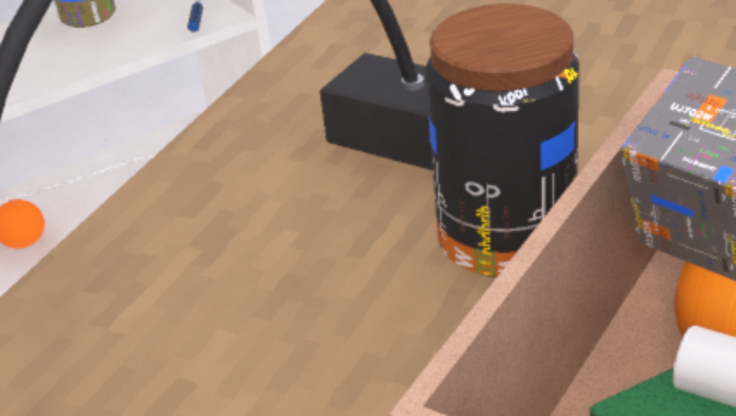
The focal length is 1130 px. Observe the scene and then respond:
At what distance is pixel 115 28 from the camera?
5.729 ft

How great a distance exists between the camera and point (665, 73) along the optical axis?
636 mm

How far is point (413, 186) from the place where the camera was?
779 mm

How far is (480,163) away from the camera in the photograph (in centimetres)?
63.8

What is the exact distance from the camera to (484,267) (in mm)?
683

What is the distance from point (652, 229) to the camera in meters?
0.567

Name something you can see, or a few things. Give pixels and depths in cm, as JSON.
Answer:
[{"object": "jar", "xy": [499, 129], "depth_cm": 62.1}]

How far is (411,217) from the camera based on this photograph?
750 mm

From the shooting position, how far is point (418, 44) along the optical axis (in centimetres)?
94.6
